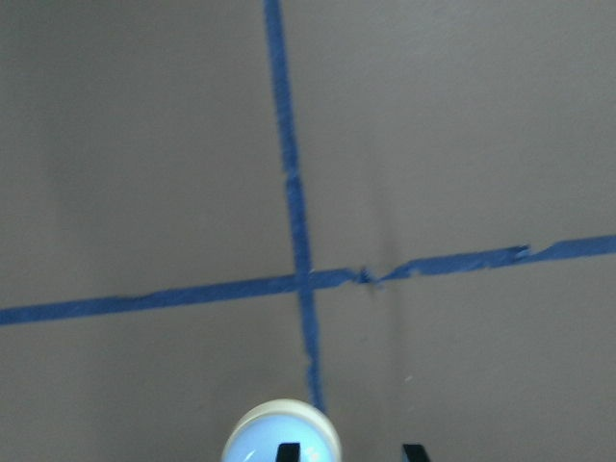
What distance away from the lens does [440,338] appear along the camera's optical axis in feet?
0.806

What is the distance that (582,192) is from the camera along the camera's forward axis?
9.47 inches

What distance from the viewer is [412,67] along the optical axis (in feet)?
0.804

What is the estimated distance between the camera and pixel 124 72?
0.834ft

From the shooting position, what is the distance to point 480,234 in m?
0.244

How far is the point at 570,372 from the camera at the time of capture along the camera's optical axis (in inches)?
9.52

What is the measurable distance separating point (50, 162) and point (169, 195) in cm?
7.3

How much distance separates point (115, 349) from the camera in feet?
0.842

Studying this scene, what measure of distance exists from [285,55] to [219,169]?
7.4 centimetres

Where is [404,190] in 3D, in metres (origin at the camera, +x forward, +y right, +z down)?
(0.246, 0.053, -0.022)

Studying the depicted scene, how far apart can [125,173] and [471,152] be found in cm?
19.4

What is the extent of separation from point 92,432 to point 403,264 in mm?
204

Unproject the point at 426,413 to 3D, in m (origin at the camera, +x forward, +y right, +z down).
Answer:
(0.246, 0.065, 0.102)

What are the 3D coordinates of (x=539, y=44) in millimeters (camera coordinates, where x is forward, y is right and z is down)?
(241, 125, -100)

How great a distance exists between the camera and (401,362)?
9.73 inches

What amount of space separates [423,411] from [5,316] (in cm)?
24.7

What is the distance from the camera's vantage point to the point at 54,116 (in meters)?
0.257

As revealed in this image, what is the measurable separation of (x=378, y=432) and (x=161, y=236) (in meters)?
0.165
